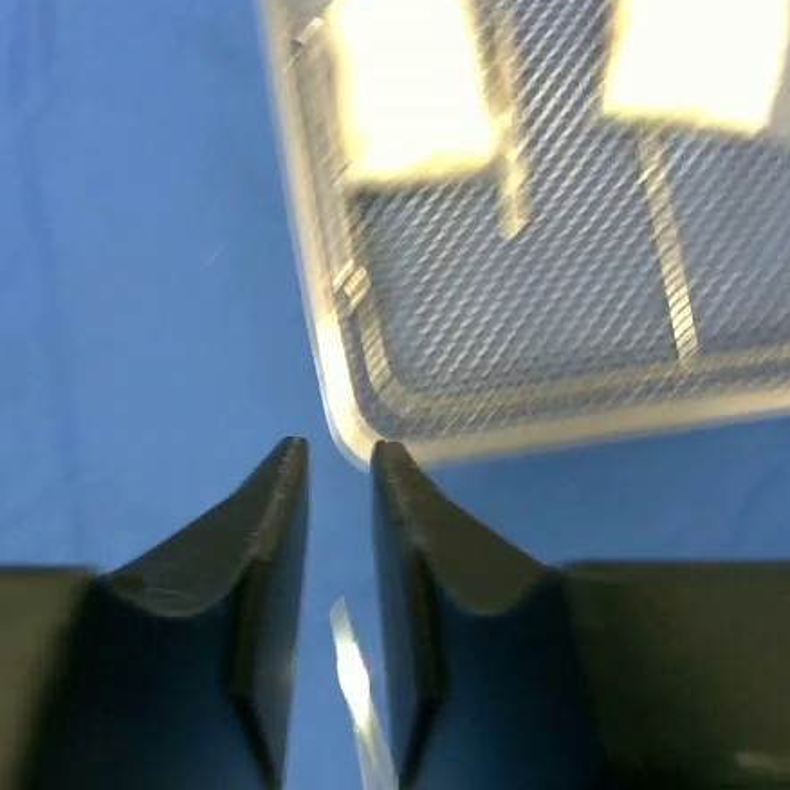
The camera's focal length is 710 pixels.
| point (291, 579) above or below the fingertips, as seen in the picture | Below. |
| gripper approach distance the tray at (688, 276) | 0.16 m. |
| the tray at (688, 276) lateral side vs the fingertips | Right. |
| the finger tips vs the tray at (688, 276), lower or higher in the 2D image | Lower. |
